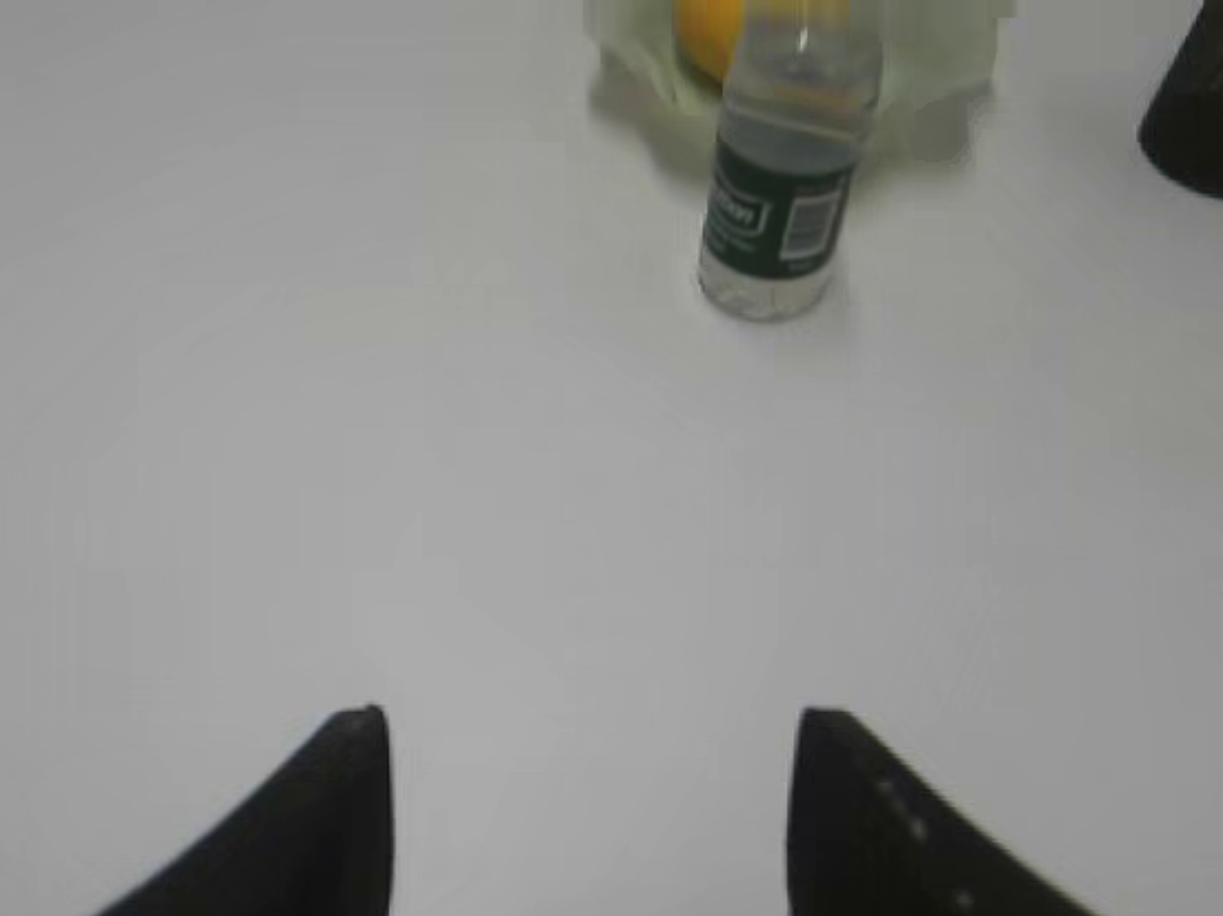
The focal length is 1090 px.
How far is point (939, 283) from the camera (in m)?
0.50
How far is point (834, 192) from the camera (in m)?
0.43
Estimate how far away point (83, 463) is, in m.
0.43
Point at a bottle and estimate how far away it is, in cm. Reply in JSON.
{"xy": [803, 76], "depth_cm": 39.7}
